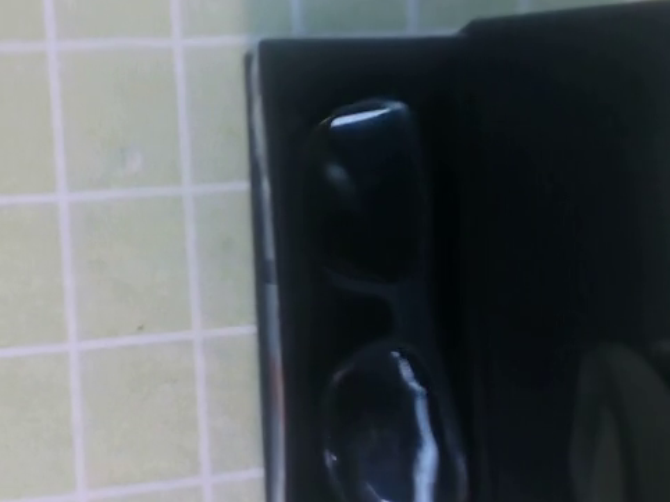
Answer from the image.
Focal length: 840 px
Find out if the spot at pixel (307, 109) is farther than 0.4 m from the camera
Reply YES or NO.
NO

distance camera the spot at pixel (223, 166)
0.293 m

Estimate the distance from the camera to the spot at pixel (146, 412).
0.290 m

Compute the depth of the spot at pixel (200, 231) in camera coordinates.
0.292 m

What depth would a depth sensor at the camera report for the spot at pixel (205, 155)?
0.292 m

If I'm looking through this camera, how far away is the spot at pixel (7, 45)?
0.282 m

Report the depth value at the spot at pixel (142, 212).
0.289 m

